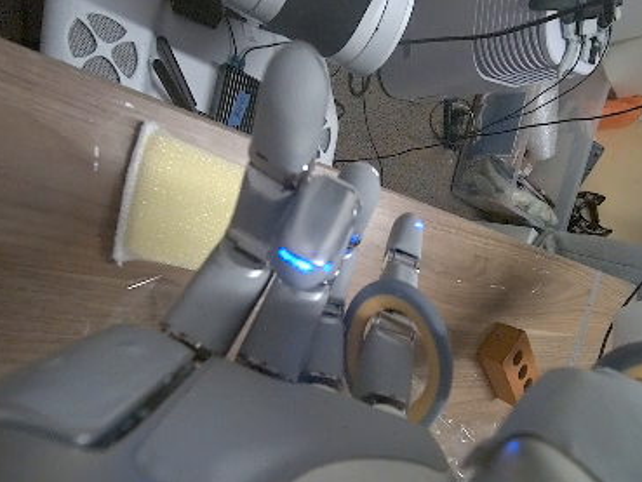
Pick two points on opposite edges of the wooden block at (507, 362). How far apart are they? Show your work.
Real size ≈ 6.3 cm
Edge pixels: (486, 372), (531, 352)
Size in the image = √((531 − 486)² + (372 − 352)²) = 49 px
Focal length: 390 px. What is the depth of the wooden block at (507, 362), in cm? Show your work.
Distance from the camera = focal length × real size ÷ size in the image = 390 × 6.3 ÷ 49 = 50.1 cm
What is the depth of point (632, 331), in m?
0.372
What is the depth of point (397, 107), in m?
1.356
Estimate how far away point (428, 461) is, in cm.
6.7
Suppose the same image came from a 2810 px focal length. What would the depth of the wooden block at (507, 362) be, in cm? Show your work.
Distance from the camera = focal length × real size ÷ size in the image = 2810 × 6.3 ÷ 49 = 361.3 cm
